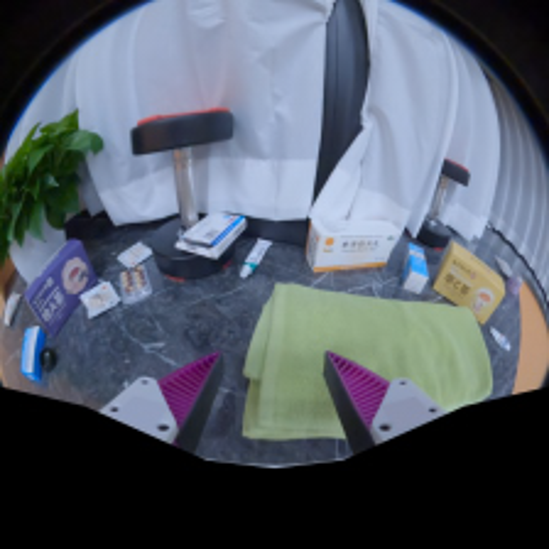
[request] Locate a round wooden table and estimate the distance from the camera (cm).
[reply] round wooden table not found
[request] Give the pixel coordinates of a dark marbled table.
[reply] (x=172, y=332)
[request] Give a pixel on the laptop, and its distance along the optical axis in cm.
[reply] not in this picture
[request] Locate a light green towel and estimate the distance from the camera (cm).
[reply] (x=368, y=349), 23.2cm
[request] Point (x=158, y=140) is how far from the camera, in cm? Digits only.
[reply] 19.4
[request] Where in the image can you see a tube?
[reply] (x=256, y=256)
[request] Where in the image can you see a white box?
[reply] (x=351, y=241)
